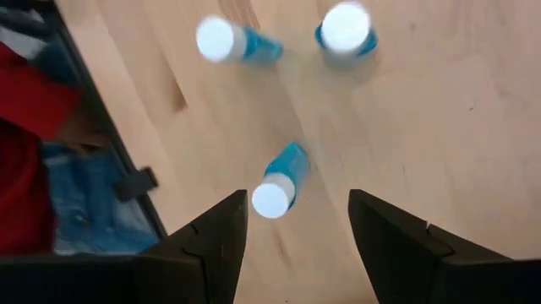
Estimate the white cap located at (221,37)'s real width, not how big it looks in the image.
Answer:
approx. 2.7 cm
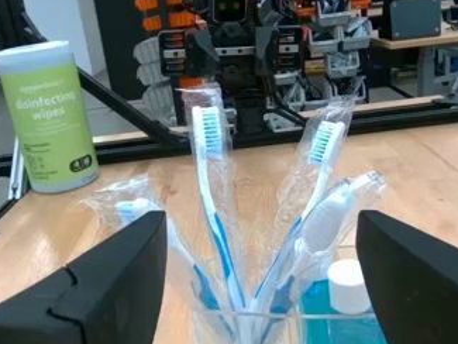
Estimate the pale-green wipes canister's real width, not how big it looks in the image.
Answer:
approx. 10.0 cm
